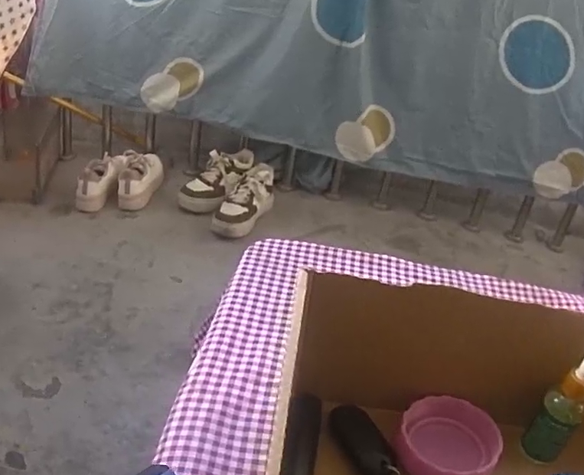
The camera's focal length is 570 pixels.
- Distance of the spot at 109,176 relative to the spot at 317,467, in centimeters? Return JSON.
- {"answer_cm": 127}
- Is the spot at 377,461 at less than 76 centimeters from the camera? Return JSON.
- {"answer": true}
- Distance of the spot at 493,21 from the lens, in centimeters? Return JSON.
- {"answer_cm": 131}
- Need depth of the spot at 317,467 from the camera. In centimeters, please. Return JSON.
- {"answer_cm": 33}
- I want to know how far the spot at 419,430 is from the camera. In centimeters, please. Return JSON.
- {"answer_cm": 36}
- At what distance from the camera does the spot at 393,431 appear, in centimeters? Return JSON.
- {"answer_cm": 36}
